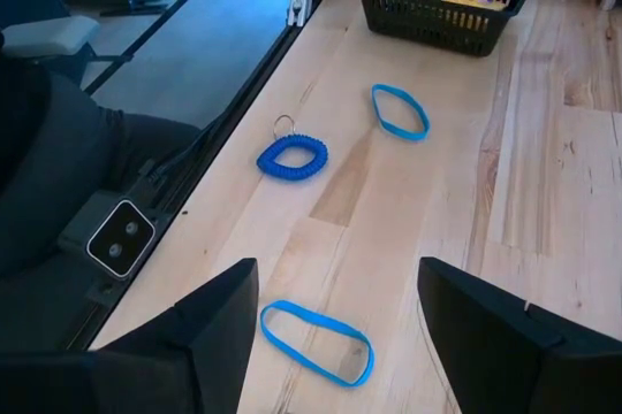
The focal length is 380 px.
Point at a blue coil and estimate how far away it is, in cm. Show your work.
Position in the image: (301, 142)
Endpoints: (259, 157), (327, 157)
Size in the image = 327 - 259 = 68 px
Physical size ≈ 5.6 cm
Depth = focal length * physical size / size in the image = 380 * 5.6 / 68 = 31.3 cm
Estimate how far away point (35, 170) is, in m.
0.49
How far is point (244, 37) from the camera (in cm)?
193.0
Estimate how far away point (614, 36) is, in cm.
36.0
